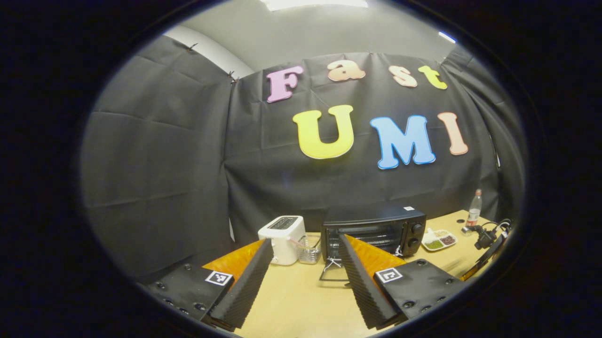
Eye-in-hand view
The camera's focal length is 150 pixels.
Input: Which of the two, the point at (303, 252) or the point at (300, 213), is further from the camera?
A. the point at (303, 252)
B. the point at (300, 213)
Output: B
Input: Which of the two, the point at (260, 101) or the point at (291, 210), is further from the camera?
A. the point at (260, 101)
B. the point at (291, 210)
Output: A
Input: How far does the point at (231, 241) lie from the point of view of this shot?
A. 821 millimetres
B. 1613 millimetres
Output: A
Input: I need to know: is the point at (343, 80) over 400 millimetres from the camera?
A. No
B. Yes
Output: B
